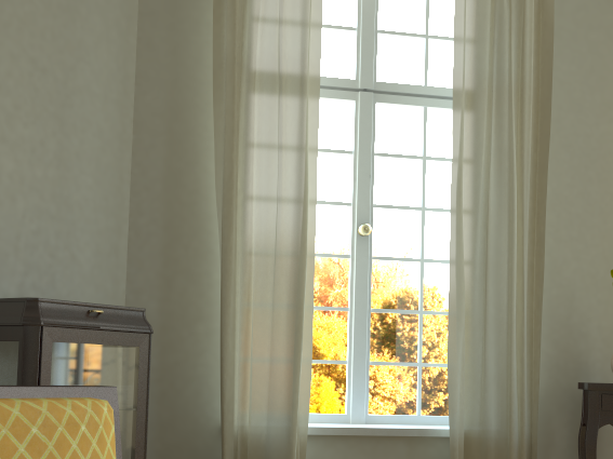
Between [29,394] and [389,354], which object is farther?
[389,354]

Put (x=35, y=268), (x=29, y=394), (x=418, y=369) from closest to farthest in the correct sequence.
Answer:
(x=29, y=394)
(x=35, y=268)
(x=418, y=369)

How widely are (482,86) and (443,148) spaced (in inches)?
21.5

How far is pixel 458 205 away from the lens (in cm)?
489

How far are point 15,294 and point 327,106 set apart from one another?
2.05 m

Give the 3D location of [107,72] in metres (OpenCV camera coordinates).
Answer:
(-0.96, -0.75, 4.72)

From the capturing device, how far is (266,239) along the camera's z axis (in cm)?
470

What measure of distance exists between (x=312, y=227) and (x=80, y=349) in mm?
1441

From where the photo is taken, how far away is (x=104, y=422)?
2.04 m

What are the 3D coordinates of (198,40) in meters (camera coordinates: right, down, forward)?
(-0.55, -0.95, 4.95)

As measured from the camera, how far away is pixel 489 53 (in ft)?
16.6

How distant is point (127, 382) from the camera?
3929 millimetres

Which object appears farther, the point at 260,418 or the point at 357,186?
the point at 357,186

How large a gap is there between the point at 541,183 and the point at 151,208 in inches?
78.7

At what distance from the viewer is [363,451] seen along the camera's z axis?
480 centimetres

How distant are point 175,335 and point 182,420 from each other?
1.38ft

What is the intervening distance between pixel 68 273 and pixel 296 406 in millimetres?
1223

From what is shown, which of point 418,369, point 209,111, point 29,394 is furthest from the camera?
point 418,369

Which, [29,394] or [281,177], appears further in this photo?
[281,177]

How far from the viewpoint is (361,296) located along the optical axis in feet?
17.1

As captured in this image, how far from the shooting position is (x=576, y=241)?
16.9ft

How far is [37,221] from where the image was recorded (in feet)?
14.1

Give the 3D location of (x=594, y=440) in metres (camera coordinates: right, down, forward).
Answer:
(1.41, 1.03, 4.60)
